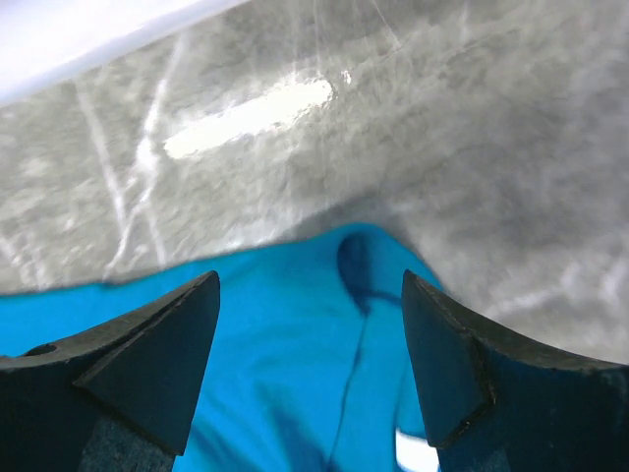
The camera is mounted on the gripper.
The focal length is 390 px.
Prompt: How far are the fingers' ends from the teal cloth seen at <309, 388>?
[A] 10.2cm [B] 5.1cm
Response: [A]

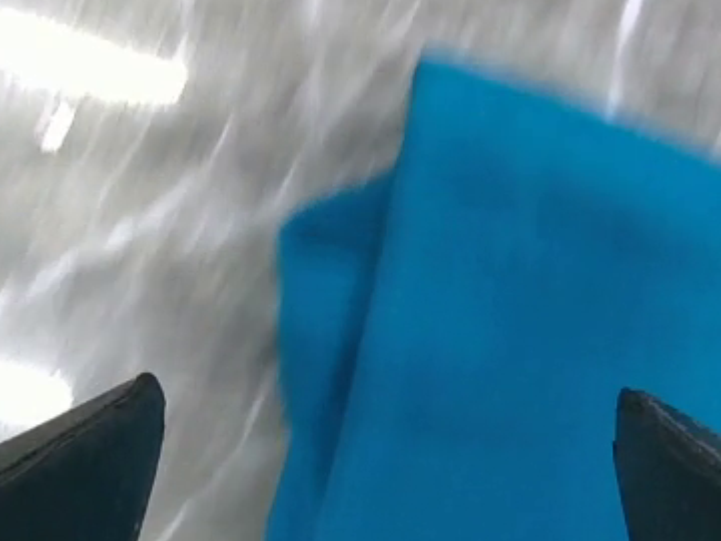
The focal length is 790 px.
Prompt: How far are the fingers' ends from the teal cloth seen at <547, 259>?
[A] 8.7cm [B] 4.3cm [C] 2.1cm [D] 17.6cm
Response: [A]

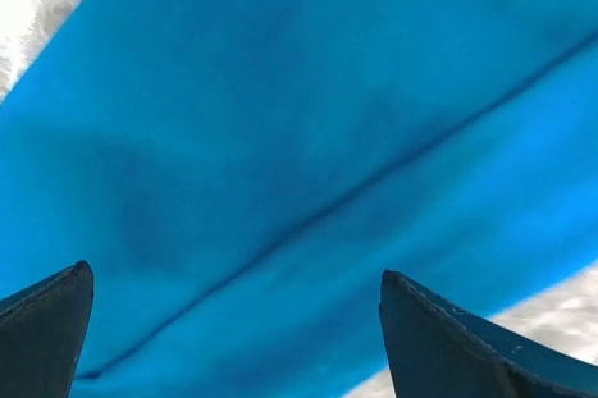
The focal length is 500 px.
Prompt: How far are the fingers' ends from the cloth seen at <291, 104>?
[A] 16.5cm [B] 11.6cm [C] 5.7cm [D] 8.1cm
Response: [C]

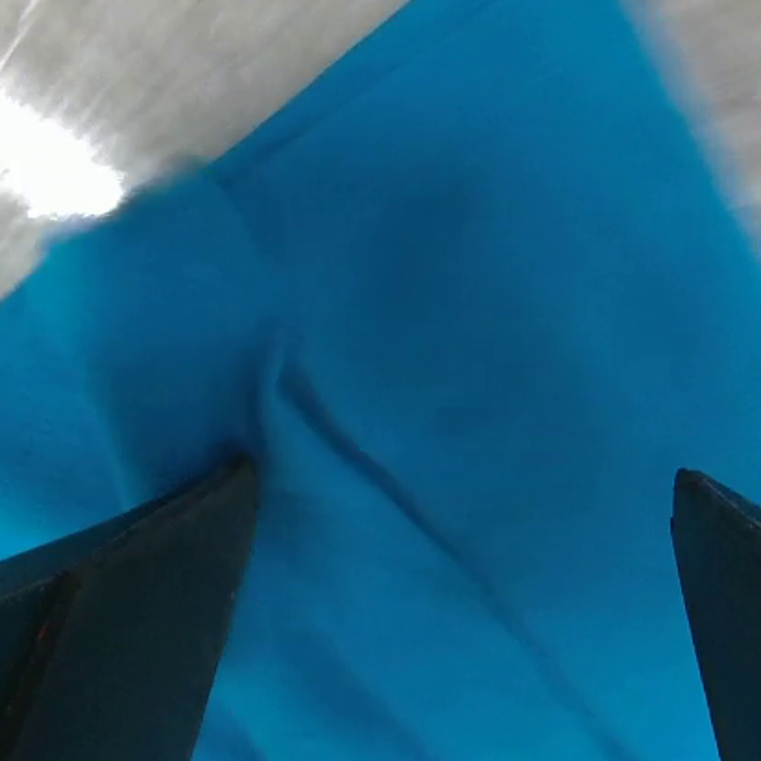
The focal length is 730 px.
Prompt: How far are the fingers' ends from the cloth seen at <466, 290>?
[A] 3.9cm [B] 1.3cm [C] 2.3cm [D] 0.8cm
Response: [A]

